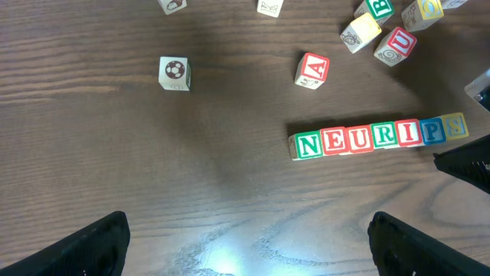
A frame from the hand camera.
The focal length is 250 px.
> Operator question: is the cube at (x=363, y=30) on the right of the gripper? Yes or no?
Yes.
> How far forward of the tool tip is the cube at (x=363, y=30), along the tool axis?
25.1 cm.
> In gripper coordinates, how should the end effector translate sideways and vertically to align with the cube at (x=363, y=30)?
Right by 13.8 cm, up by 5.8 cm.
